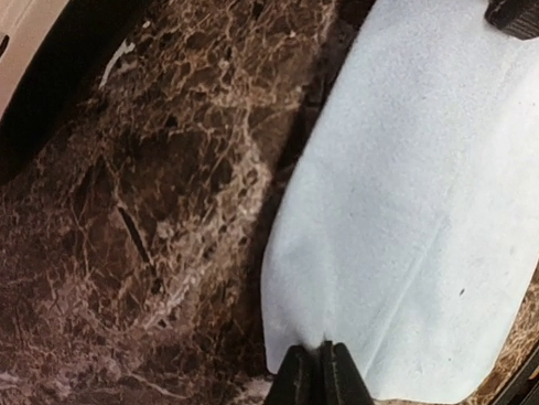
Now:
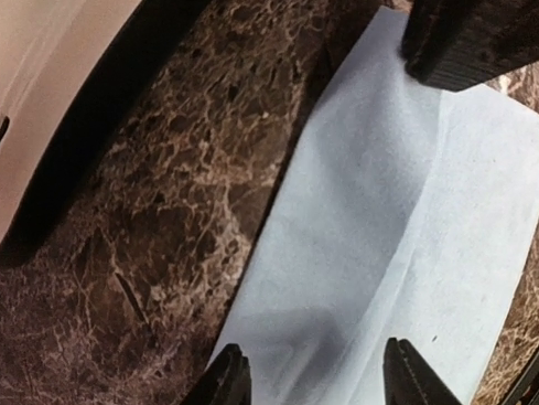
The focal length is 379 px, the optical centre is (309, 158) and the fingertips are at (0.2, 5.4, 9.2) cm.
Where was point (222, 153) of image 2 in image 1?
[243, 73]
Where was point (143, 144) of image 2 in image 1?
[156, 62]
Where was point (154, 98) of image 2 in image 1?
[171, 14]
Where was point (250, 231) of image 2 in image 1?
[272, 159]
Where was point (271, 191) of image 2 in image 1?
[298, 118]
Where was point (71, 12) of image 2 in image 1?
out of view
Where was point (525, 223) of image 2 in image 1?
out of view
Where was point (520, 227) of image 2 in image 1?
out of view
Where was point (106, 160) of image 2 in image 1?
[113, 81]
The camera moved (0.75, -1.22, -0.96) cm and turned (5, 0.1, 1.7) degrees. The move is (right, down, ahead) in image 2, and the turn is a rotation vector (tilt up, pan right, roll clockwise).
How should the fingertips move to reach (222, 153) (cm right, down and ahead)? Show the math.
In image 1: (243, 73)
Lens distortion: small
Corrected for the turn = (243, 73) rotated by (-5, -0.1, -1.7) degrees = (241, 109)
Parallax in y = 109 - 153 = -44 px
Pixels from centre = 109 - 158 = -49 px
Depth = (focal length * move down - pixels from centre * move ahead) / parallax = (379 * (-1.22) - (-49) * (-0.96)) / (-44) = (-462.38 - 47.04) / (-44) = -509.42 / (-44) = 11.6 cm
Right of the camera = (x - centre x) * depth / focal length = (222 - 309) * 11.6 / 379 = -2.7 cm
Down from the camera = (y - centre y) * depth / focal length = (153 - 158) * 11.6 / 379 = -0.2 cm
From the fingertips = (right, down, depth) - fingertips = (-2.7, -0.2, 11.6) - (0.2, 5.4, 9.2) = (-2.9, -5.6, 2.4) cm
Would the fingertips close on that exact spot? no
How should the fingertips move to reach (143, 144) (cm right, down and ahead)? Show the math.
In image 1: (156, 62)
Lens distortion: too large to triangulate
Depth ~ 10.7 cm
Right of the camera ~ -5.0 cm
Down from the camera ~ -0.4 cm
From the fingertips = (right, down, depth) - fingertips = (-5.0, -0.4, 10.7) - (0.2, 5.4, 9.2) = (-5.2, -5.8, 1.5) cm
Would the fingertips close on that exact spot? no
